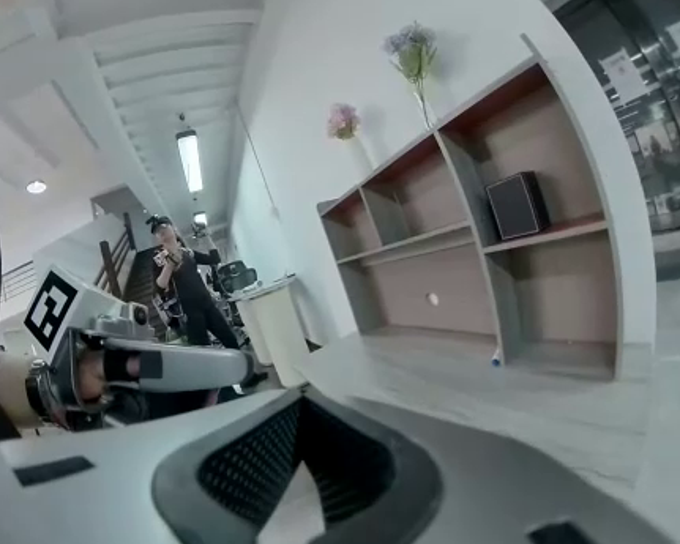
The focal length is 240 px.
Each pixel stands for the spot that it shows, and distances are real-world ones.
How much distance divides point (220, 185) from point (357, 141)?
3226mm

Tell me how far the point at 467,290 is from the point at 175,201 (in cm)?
418.1

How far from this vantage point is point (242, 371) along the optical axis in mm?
147

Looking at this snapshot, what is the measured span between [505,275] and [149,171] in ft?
11.320

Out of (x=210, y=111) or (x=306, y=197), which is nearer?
(x=306, y=197)

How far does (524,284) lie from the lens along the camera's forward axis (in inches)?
20.42

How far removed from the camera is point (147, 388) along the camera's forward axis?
0.114 m

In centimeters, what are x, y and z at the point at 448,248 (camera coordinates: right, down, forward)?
(31.9, -6.9, 68.2)

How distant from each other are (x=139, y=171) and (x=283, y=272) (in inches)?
80.27

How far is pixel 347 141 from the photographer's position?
0.773 m

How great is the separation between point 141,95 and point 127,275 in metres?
3.754

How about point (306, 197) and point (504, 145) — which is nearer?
point (504, 145)

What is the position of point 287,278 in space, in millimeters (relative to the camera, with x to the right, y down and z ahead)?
(-431, 53, 1951)

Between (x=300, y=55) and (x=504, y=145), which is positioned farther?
(x=300, y=55)

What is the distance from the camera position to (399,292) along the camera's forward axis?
0.923 meters

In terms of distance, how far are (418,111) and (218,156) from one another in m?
2.931

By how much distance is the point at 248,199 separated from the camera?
258.0 cm

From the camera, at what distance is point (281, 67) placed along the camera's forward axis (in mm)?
1110

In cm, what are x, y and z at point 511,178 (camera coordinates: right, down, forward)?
(33.0, -17.4, 40.0)

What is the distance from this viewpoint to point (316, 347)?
79.16 inches

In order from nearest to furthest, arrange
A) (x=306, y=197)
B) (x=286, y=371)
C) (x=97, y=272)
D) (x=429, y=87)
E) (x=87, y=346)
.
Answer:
(x=87, y=346), (x=429, y=87), (x=306, y=197), (x=286, y=371), (x=97, y=272)

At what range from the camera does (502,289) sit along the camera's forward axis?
500 mm

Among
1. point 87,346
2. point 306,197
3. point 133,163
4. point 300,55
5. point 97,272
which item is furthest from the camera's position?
point 97,272
